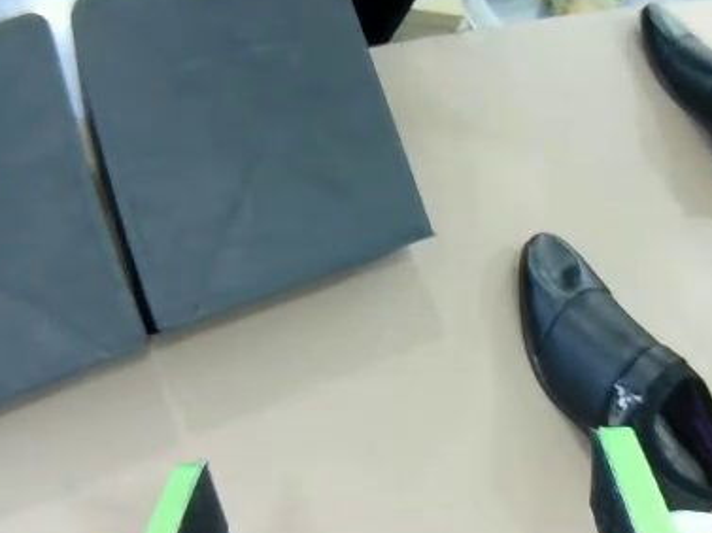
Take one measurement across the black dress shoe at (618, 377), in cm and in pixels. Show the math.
Real size ≈ 9.2 cm
Endpoints: (575, 422), (656, 340)
Size in the image = sqrt((656 - 575)^2 + (422 - 340)^2) = 115 px
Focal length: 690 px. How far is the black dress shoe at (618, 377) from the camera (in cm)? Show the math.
Distance = focal length * real size / size in the image = 690 * 9.2 / 115 = 55.2 cm
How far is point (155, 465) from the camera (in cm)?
45.2
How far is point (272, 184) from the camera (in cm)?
47.0
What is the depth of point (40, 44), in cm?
41.5
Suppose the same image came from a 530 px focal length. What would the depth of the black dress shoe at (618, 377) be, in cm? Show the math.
Distance = focal length * real size / size in the image = 530 * 9.2 / 115 = 42.4 cm
